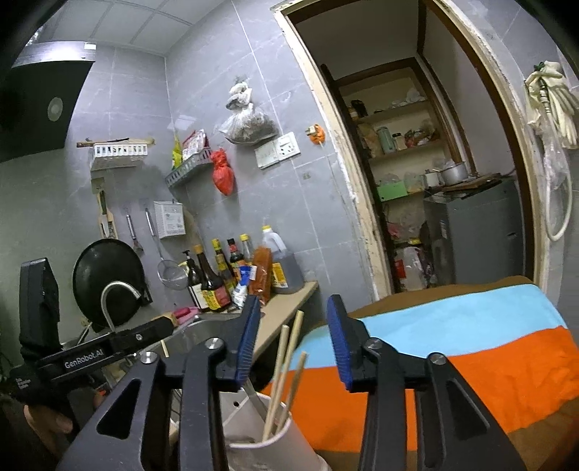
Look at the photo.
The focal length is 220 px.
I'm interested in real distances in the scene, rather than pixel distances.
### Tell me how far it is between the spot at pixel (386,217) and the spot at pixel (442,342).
176.2 cm

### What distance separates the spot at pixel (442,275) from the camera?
121.2 cm

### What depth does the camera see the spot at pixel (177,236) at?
91.1 cm

